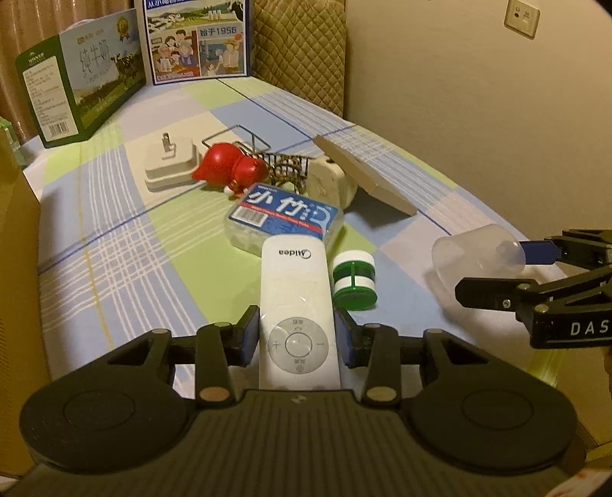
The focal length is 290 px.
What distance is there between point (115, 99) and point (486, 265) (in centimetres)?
62.2

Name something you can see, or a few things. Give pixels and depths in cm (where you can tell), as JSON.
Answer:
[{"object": "wire rack", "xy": [283, 163]}, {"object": "red toy", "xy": [229, 170], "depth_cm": 26.3}, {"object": "white plug adapter", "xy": [172, 166], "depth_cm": 26.7}, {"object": "white remote control", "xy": [296, 298], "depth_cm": 15.2}, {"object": "blue-labelled clear box", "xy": [283, 218]}]

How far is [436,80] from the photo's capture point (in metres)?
0.651

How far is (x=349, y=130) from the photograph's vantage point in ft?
1.250

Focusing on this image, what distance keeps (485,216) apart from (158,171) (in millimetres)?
363

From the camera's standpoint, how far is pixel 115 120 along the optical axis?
0.405m

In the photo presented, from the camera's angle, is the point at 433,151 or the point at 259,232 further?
the point at 433,151

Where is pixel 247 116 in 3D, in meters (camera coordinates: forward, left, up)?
(0.396, 0.078, 0.190)

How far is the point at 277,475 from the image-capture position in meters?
0.038

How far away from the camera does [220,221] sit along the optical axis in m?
0.254

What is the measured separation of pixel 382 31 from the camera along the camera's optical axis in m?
0.676

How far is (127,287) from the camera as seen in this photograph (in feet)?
0.663

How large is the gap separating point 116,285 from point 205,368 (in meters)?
0.183

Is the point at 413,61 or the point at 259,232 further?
the point at 413,61

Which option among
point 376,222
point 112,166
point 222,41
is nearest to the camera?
point 376,222

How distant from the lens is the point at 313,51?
686 mm

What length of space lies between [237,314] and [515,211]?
81.7 cm

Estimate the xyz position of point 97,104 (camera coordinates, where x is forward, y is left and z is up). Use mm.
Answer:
(368, 356, 244)
